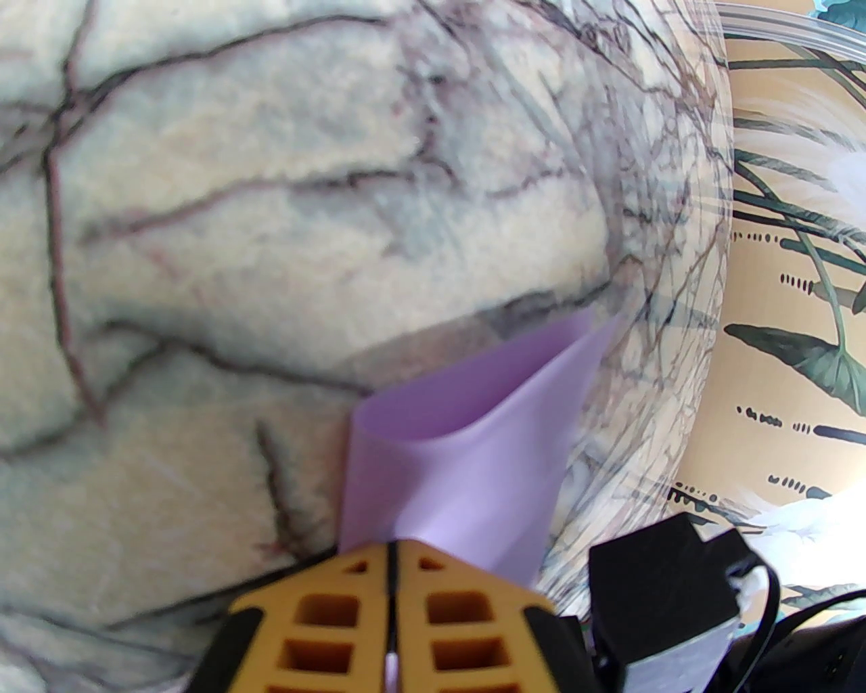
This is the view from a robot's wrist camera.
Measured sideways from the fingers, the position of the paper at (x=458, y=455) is 0.8 inches right.
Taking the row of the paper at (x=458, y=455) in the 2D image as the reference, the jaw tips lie below it.
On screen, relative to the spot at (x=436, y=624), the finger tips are higher.
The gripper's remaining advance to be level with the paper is 0.5 inches.
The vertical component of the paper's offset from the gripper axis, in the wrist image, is 0.5 inches up.
